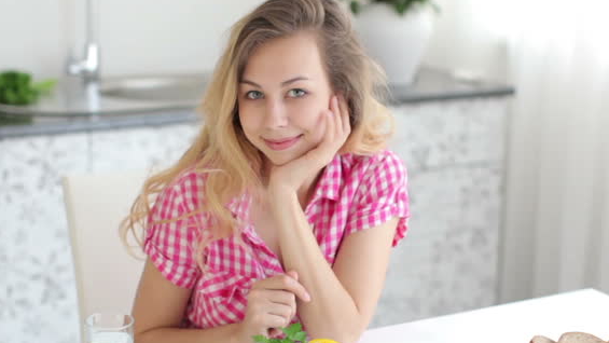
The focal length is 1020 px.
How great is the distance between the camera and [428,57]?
335cm

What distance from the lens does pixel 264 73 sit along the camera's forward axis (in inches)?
60.5

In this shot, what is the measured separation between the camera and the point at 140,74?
9.90ft

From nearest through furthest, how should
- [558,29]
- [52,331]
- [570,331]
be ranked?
[570,331] → [52,331] → [558,29]

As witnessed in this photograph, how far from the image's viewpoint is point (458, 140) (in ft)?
9.48

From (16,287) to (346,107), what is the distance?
110 centimetres

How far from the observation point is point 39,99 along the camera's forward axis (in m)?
2.64

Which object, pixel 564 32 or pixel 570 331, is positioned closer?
pixel 570 331

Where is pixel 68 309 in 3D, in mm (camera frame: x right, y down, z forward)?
(-569, 331, 2443)

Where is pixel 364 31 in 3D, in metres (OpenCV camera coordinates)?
(0.17, -0.40, 2.93)

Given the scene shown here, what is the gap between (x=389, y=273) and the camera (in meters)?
2.86

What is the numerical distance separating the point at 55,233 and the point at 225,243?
0.92 metres

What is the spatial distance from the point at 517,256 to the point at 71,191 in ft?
5.88

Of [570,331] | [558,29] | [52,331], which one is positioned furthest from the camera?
[558,29]

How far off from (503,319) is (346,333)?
260mm

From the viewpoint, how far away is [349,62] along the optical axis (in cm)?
163

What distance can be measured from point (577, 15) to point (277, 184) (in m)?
1.54

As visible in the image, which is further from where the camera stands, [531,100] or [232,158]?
[531,100]

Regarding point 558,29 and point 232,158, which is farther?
point 558,29

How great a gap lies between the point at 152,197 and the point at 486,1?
1522mm

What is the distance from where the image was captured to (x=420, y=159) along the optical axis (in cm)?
284

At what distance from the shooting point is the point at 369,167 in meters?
1.68

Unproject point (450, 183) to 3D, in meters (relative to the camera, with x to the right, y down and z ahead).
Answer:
(0.41, 0.04, 2.91)
